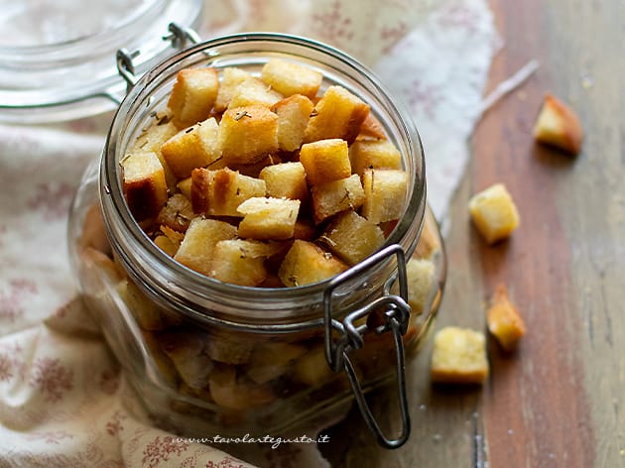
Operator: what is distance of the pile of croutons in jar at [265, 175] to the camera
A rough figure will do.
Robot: The depth is 15 in.
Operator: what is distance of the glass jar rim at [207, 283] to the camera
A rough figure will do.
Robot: The depth is 14 in.
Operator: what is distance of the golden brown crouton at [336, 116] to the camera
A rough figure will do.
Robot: The depth is 15 in.
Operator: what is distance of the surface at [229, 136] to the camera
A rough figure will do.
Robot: The depth is 15 in.
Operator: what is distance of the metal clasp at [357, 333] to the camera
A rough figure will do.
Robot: The depth is 14 in.
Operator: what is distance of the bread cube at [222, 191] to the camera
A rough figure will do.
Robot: The depth is 15 in.
